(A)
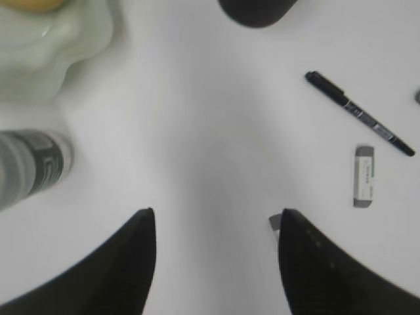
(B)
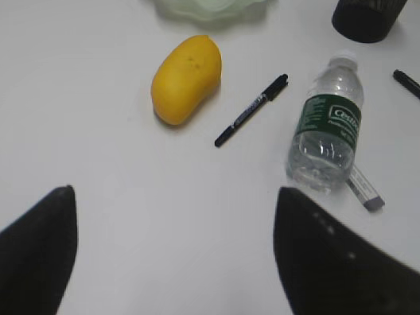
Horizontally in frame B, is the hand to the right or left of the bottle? left
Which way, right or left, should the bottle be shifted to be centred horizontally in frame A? right
